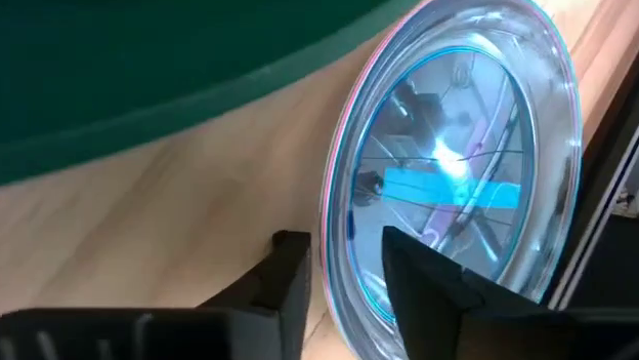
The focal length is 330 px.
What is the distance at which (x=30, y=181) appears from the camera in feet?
0.233

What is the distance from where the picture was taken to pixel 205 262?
96mm

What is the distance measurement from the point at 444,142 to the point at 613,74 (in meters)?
0.202

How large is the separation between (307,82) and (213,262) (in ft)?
0.201

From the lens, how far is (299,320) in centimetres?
8.0

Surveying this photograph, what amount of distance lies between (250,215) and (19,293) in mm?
56

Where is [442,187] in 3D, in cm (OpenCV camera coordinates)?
(5.1, 0.3, 13.6)

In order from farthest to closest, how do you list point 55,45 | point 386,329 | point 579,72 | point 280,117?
point 579,72, point 386,329, point 280,117, point 55,45

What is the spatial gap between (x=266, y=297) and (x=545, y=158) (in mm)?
168

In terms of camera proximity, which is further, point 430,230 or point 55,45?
point 430,230

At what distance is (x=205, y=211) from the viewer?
3.69 inches

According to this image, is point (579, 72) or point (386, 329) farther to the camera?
point (579, 72)

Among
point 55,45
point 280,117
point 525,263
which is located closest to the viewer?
point 55,45

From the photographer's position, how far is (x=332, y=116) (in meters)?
0.110

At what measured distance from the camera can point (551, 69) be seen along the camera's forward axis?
15.3 cm

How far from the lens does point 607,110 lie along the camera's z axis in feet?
0.771

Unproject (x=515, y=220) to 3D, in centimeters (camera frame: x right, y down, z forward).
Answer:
(9.9, 2.0, 16.7)

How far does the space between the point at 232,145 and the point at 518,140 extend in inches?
5.36

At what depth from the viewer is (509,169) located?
159 mm

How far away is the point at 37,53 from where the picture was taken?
0.062 metres

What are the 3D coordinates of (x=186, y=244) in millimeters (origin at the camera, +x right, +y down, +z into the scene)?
(-37, 18, 92)

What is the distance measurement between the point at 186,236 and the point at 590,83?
26.3 cm
